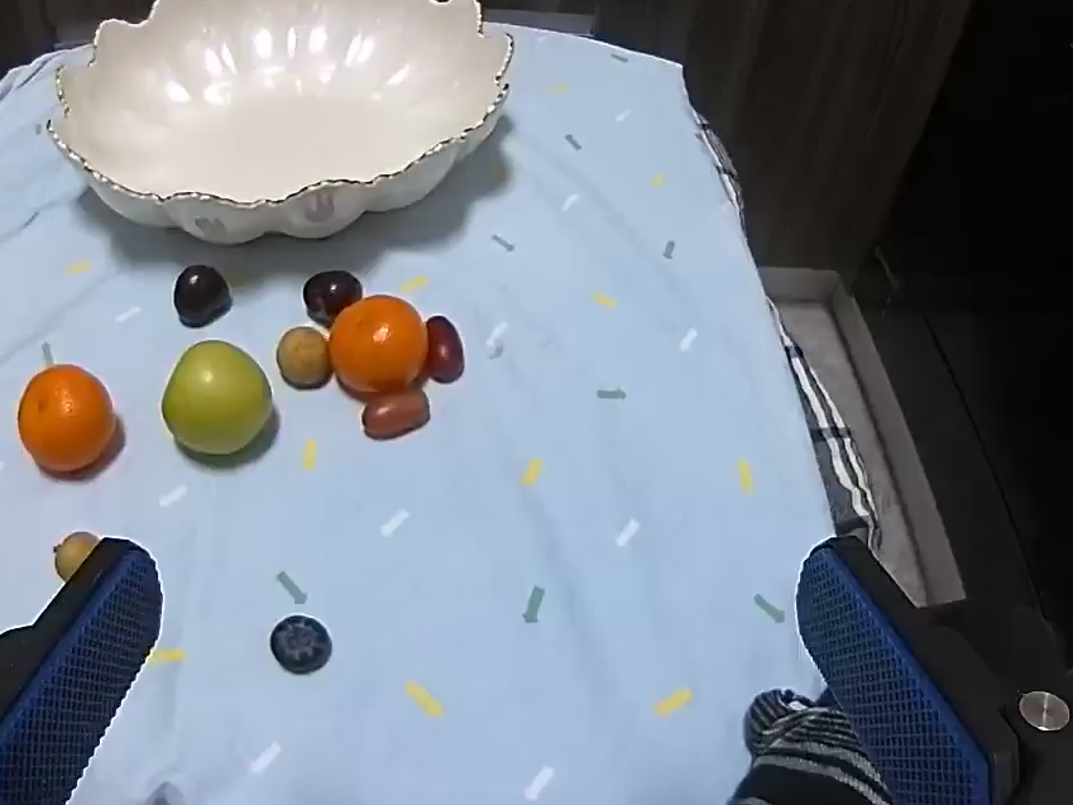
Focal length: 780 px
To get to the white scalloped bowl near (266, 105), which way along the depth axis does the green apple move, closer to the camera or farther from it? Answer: farther
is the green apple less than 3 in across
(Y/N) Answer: Y
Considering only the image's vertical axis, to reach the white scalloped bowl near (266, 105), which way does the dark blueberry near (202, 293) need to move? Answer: up
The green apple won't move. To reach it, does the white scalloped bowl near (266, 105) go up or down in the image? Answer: down
